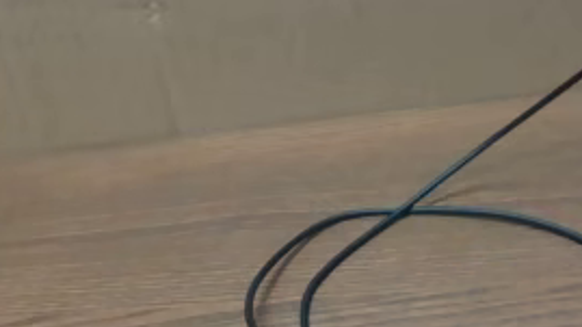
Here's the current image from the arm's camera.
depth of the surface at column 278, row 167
567 millimetres.
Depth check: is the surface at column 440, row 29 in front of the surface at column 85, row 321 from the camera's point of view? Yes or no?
No.
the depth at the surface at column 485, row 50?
603 millimetres.
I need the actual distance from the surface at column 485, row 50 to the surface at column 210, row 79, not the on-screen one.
237 millimetres.
